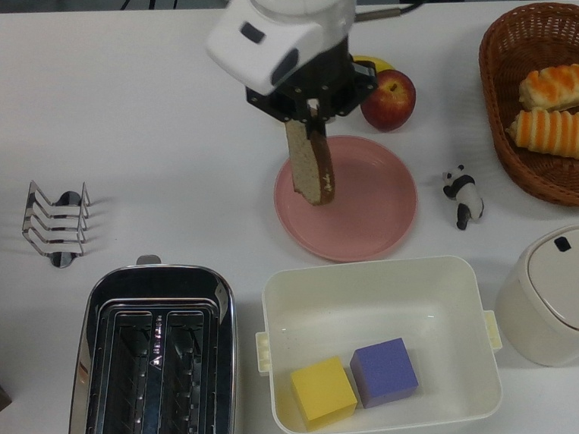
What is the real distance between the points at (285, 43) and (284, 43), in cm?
0.1
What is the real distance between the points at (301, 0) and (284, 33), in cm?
3.0
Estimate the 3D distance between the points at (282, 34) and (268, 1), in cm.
2.7
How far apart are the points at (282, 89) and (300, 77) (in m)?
0.058
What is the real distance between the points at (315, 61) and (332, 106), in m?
0.118
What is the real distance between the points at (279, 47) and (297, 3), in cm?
3.6
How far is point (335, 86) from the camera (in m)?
0.649
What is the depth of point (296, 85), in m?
0.604
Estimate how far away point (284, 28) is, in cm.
52.0
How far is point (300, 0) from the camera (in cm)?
49.9
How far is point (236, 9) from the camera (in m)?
0.535
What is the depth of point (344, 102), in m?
0.677
